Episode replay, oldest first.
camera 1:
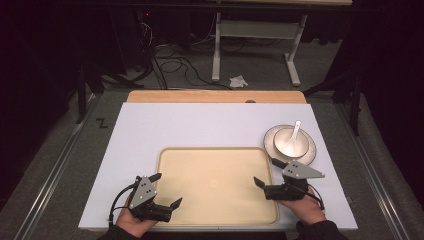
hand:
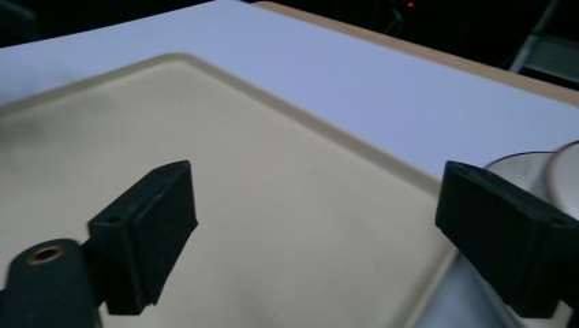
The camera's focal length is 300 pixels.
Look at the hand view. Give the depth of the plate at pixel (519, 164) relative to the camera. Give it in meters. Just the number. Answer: 0.200
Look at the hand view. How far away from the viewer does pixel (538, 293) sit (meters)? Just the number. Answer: 0.065
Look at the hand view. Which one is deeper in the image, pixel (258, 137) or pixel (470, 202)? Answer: pixel (258, 137)
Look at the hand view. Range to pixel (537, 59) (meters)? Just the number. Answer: 1.287
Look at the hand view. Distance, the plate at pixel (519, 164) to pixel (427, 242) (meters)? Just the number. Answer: 0.086
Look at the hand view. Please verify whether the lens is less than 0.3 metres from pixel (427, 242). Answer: Yes
